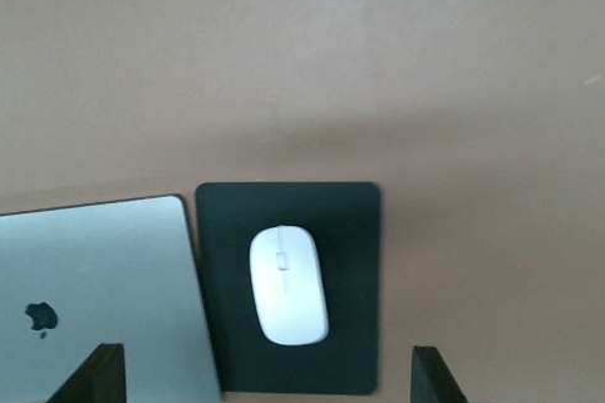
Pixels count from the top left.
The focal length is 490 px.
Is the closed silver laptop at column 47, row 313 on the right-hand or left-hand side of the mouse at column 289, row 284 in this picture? left
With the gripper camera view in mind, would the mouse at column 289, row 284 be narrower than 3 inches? yes
